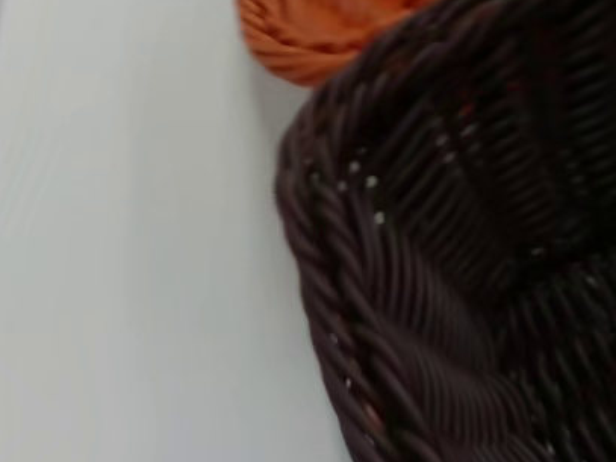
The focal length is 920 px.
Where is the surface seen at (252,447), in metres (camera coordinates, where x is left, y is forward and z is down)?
(0.022, 0.360, 0.084)

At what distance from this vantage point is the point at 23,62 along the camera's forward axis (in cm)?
50.5

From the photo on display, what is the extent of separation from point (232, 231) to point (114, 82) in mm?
121

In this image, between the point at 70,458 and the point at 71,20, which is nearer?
the point at 70,458

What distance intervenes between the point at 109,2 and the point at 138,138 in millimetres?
96

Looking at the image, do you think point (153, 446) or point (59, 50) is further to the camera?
point (59, 50)

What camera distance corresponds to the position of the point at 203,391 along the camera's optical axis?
1.238 feet

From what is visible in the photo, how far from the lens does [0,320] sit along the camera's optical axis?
426 millimetres

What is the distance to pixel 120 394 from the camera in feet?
1.276

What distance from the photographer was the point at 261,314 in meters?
0.384

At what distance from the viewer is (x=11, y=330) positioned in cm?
42.1

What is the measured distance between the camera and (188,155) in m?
0.434

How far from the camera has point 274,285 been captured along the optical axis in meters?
0.389

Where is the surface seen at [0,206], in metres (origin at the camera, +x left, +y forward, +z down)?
(0.155, 0.459, -0.012)

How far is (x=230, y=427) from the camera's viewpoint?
0.366m

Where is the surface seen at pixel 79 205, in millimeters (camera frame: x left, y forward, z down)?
(112, 445, -13)

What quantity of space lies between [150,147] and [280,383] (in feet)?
0.470

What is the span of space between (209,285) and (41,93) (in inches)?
6.57

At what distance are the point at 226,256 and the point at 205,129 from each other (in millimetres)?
71

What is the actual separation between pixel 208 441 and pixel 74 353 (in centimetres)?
7.7
